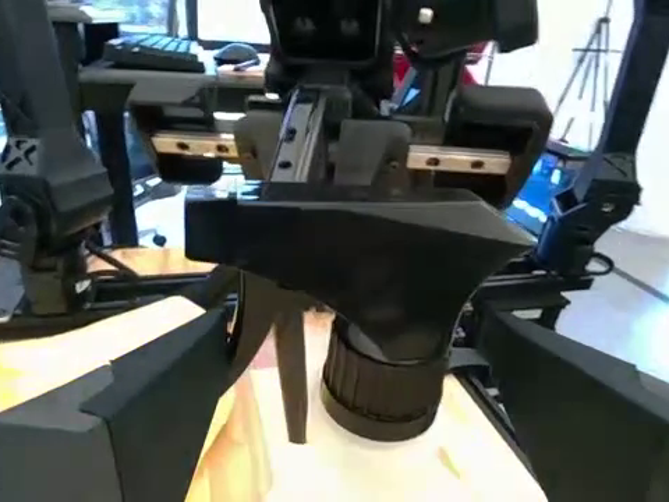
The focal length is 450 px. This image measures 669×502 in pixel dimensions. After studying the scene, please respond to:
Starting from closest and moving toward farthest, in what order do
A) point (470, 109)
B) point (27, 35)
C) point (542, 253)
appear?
point (470, 109) < point (27, 35) < point (542, 253)

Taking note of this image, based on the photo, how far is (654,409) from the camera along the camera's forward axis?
0.06m

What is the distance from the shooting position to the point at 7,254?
373mm

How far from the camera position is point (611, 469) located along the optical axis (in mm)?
66

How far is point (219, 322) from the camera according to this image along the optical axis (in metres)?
0.10

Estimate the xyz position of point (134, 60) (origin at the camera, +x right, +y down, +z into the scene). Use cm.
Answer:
(-31.1, -29.6, 69.0)

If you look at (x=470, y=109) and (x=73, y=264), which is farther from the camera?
(x=73, y=264)

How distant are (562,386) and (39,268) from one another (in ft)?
1.42

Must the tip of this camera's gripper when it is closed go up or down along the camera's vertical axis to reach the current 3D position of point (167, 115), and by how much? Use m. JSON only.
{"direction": "up", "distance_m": 0.084}

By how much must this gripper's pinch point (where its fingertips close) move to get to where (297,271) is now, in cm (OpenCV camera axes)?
(-1.5, -1.6, -0.2)

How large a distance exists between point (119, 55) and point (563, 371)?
77.7 centimetres

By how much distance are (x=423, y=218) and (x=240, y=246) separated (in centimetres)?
4.2

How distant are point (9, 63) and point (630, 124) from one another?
25.11 inches

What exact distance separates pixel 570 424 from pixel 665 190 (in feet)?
11.04

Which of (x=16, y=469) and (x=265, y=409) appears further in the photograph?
(x=265, y=409)

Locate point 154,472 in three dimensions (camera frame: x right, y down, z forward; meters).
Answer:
(-0.027, 0.034, 0.067)

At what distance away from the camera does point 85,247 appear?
42.3 cm

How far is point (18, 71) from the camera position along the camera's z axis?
0.34m

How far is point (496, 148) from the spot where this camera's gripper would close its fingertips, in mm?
129

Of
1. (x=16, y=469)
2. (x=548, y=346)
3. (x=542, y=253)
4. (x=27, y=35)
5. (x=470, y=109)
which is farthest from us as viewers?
(x=542, y=253)

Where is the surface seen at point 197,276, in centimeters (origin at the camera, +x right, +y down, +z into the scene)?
(-16.7, 3.1, 54.1)

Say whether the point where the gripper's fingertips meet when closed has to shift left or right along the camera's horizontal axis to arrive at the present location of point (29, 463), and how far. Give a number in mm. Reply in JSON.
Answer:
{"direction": "left", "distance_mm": 37}

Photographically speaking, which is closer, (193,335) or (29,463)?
(29,463)

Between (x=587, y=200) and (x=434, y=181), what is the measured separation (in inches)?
17.19

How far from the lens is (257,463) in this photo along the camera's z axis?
335 mm

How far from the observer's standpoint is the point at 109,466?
2.20 inches

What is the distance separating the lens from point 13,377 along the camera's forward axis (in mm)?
311
